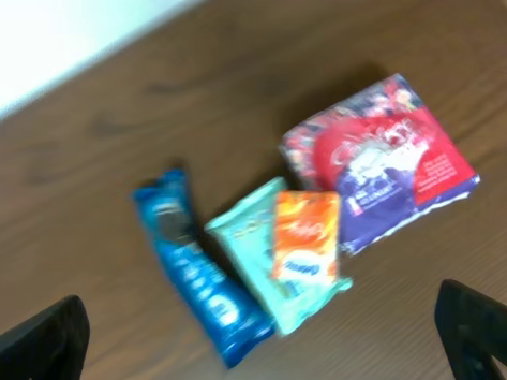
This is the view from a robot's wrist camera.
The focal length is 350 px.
does the blue packet at <237, 323> fall within 0.5 m of gripper tips
True or false?
True.
How much more must the gripper move forward for its fingers to be level with the pale green packet at <292, 300> in meters?
0.172 m.
Can you confirm the pale green packet at <292, 300> lies to the right of the end effector? True or false?
True.
